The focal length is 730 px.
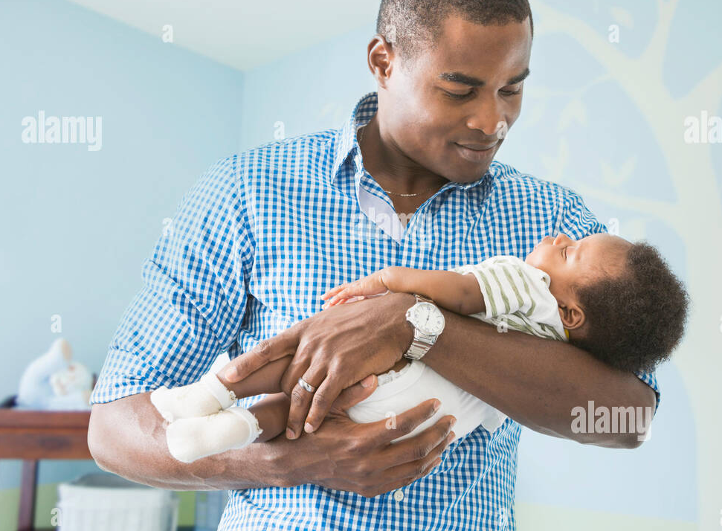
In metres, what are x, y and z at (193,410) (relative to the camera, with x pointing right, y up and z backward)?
(-0.21, -0.18, -0.93)

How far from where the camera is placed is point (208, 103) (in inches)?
177

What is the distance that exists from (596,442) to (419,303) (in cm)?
32

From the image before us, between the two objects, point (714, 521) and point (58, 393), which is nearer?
point (714, 521)

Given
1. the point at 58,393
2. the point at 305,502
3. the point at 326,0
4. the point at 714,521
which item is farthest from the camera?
the point at 326,0

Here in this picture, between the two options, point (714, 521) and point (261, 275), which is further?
point (714, 521)

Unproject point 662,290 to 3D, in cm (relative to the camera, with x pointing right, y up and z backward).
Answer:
(47, -4, -111)

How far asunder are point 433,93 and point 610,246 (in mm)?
368

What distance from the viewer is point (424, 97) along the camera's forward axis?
1.13 metres

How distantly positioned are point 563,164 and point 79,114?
8.08 ft

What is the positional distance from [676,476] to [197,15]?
323 centimetres

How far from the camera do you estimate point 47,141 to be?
3.70 meters

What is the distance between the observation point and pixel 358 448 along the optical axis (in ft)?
3.03

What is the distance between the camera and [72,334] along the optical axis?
380 cm

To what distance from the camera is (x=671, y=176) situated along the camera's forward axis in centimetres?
276

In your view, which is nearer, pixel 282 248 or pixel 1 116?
pixel 282 248

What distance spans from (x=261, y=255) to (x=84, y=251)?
121 inches

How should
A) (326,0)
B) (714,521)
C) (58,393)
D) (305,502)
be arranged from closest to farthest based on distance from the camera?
1. (305,502)
2. (714,521)
3. (58,393)
4. (326,0)

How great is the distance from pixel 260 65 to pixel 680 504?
3415mm

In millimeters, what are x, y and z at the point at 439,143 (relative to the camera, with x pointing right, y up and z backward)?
(123, 190, -1132)

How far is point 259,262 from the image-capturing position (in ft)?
3.53

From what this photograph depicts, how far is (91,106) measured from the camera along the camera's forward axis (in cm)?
386

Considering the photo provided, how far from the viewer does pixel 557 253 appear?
1.12 m
